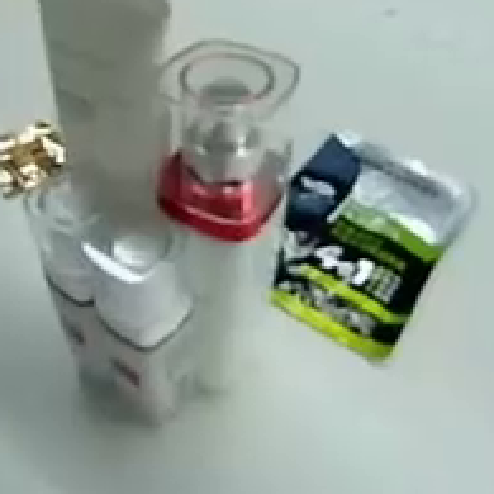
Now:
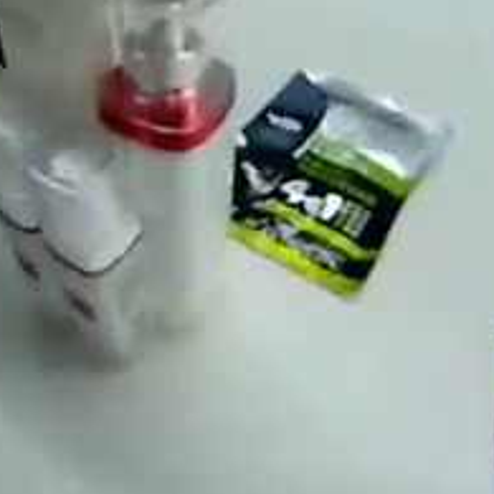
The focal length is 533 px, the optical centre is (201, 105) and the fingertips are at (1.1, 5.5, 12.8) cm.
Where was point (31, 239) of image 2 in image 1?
[82, 310]
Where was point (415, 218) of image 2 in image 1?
[443, 284]
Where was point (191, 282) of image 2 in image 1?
[230, 347]
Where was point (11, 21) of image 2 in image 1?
[68, 101]
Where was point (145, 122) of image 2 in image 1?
[203, 213]
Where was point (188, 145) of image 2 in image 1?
[243, 235]
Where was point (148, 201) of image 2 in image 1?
[200, 283]
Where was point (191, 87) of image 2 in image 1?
[248, 181]
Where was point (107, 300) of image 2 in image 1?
[155, 370]
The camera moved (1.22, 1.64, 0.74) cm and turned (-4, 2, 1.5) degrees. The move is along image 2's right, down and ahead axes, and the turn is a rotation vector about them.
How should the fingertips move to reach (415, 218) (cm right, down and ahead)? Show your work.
In image 1: (443, 284)
Lens distortion: too large to triangulate
Estimated depth ≈ 27.9 cm
Right of the camera ≈ 12.1 cm
Down from the camera ≈ 6.4 cm
Offset = (right, down, depth) − fingertips = (12.1, 6.4, 27.9) − (1.1, 5.5, 12.8) = (11.0, 0.9, 15.1) cm
Between the fingers? no
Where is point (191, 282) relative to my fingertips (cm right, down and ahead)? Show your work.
In image 1: (230, 347)
Lens distortion: too large to triangulate
Estimated depth ≈ 20.5 cm
Right of the camera ≈ -0.4 cm
Down from the camera ≈ 7.1 cm
Offset = (right, down, depth) − fingertips = (-0.4, 7.1, 20.5) − (1.1, 5.5, 12.8) = (-1.5, 1.6, 7.7) cm
Between the fingers? no
